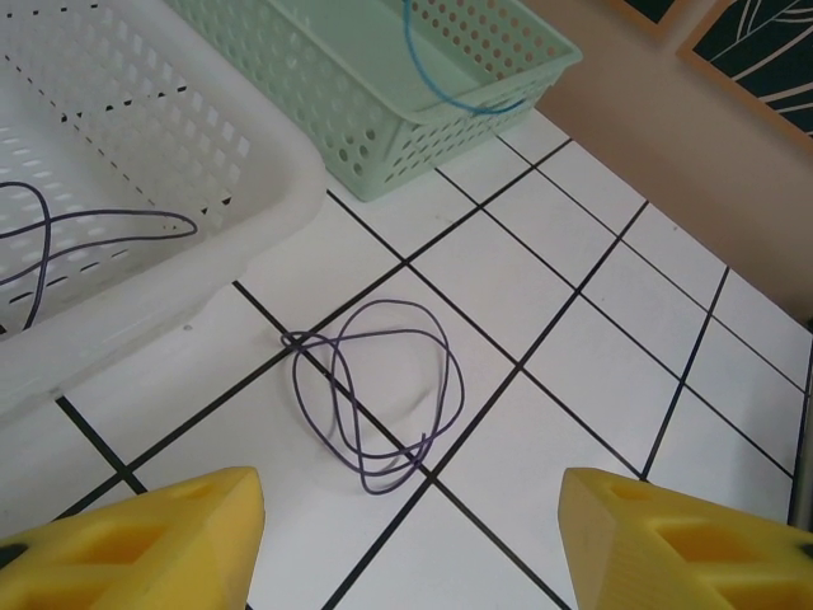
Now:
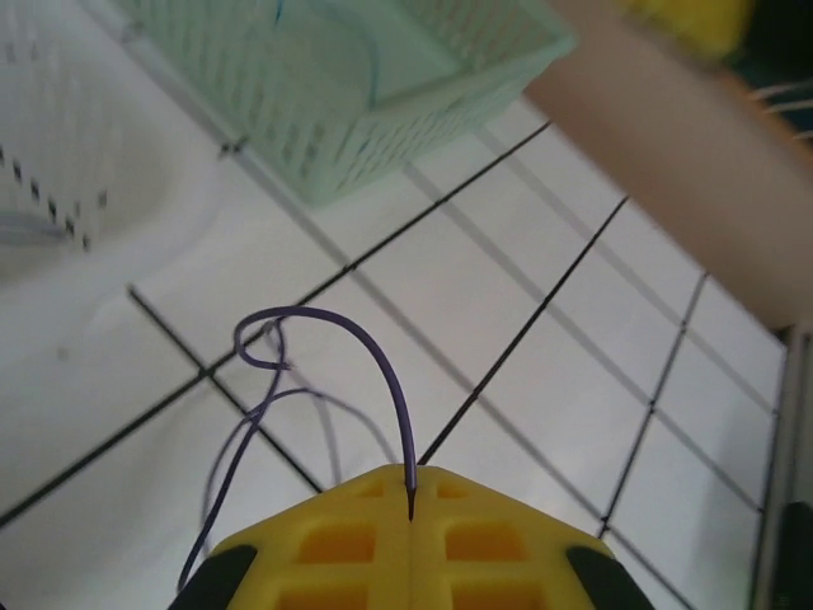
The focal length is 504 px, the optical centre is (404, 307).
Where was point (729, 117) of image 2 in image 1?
[739, 122]
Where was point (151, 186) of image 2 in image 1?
[275, 181]
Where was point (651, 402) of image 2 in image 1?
[682, 377]
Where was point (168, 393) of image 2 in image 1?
[268, 360]
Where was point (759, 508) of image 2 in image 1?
[790, 475]
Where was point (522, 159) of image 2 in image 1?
[549, 169]
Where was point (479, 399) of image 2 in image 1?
[524, 371]
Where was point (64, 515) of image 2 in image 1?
[199, 449]
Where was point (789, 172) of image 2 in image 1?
[800, 168]
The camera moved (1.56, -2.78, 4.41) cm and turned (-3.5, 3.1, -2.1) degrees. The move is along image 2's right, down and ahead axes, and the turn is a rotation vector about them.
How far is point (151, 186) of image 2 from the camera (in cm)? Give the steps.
In image 1: (275, 181)
Lens distortion: small
With the camera's turn undone = (275, 181) rotated by (3.5, -3.1, 2.1) degrees = (248, 140)
Disparity in x = 248 - 151 = 97 px
Pixels from centre = 248 - 404 = -156 px
Depth = (focal length * move right - pixels from centre * move ahead) / disparity = (504 * 1.56 - (-156) * 4.41) / 97 = (786.24 - (-687.96)) / 97 = 1474.2 / 97 = 15.2 cm
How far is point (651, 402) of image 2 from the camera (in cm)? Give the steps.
In image 1: (682, 377)
Lens distortion: small
With the camera's turn undone = (682, 377) rotated by (3.5, -3.1, 2.1) degrees = (644, 354)
Disparity in y = 354 - 402 = -48 px
Pixels from centre = 354 - 307 = 47 px
Depth = (focal length * move down - pixels from centre * move ahead) / disparity = (504 * (-2.78) - 47 * 4.41) / (-48) = (-1401.12 - 207.27) / (-48) = -1608.39 / (-48) = 33.5 cm
